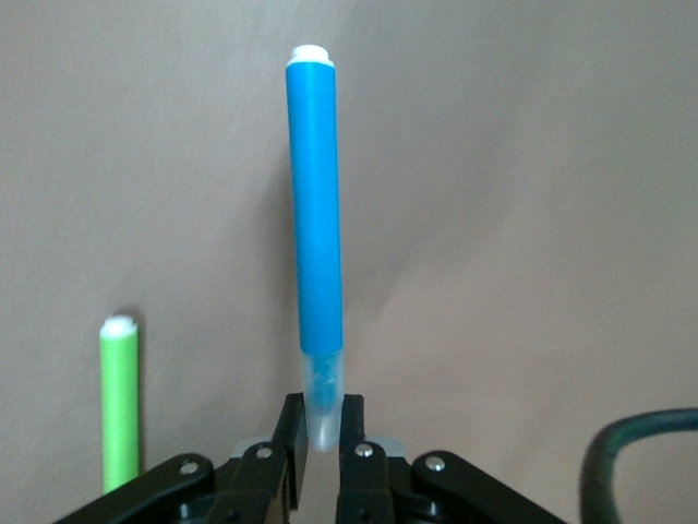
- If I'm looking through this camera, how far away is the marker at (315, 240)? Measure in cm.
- I'd say 12.2 cm.
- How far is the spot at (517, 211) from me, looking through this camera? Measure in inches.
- Its depth is about 9.5 in.
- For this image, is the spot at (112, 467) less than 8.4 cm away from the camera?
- no
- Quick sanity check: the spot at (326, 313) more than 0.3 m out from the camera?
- no
